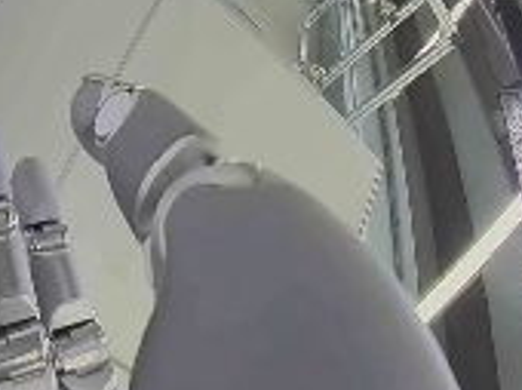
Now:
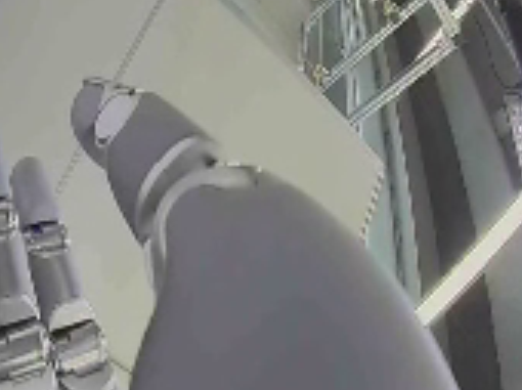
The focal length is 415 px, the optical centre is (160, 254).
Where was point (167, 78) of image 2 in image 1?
[166, 76]
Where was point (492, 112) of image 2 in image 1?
[490, 112]
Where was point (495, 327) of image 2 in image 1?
[492, 325]
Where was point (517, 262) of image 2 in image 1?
[514, 261]
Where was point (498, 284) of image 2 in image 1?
[496, 282]
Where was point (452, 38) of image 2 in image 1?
[450, 37]
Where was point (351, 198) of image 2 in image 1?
[349, 196]
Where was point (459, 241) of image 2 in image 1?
[456, 239]
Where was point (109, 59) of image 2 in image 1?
[108, 57]
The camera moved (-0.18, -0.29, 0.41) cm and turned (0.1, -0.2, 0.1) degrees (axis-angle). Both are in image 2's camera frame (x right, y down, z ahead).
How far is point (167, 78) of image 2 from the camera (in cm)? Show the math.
Same point in image 1: (166, 76)
Lens distortion: too large to triangulate
Estimated depth ≈ 134.6 cm
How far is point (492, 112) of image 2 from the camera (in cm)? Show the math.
Same point in image 1: (490, 112)
Lens distortion: too large to triangulate
Estimated depth ≈ 226.4 cm
